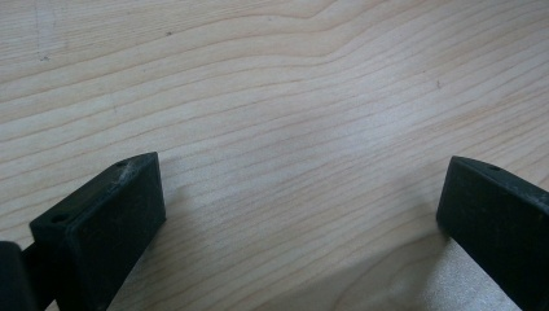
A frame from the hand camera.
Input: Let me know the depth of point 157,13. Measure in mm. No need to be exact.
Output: 139 mm
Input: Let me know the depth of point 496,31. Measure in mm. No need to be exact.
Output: 134 mm
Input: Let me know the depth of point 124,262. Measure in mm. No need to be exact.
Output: 69 mm
